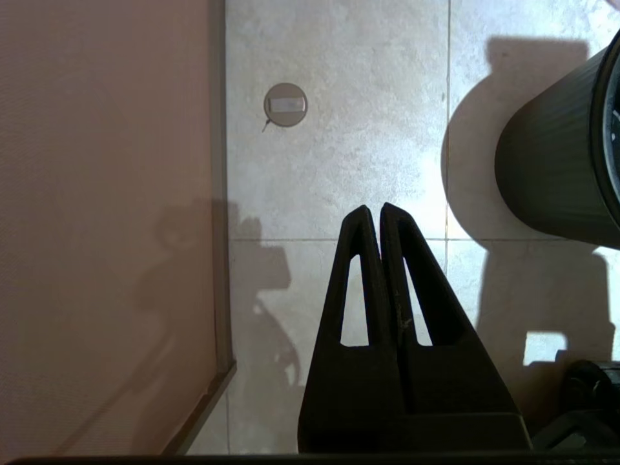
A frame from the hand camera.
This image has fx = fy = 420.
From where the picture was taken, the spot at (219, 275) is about 0.563 metres away.
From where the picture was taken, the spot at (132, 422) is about 0.345 metres away.
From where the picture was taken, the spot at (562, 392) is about 0.569 metres away.
